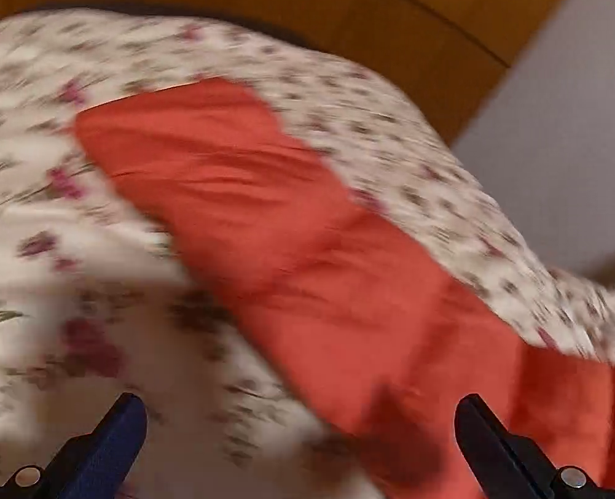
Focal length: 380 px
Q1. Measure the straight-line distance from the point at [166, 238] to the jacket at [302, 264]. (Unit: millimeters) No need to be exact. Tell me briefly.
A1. Looks like 72mm.

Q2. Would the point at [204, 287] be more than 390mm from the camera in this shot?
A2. nope

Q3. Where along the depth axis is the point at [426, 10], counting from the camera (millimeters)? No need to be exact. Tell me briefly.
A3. 919mm, roughly.

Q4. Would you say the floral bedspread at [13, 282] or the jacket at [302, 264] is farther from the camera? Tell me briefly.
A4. The jacket is the more distant one.

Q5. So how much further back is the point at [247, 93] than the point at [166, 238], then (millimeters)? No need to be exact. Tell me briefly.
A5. That's about 63mm.

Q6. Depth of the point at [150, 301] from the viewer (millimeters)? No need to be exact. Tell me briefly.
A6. Around 162mm.

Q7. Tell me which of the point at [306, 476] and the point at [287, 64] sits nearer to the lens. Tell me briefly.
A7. That's the point at [306, 476].

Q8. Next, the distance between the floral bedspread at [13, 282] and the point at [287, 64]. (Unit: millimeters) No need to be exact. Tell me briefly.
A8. It comes to 399mm.

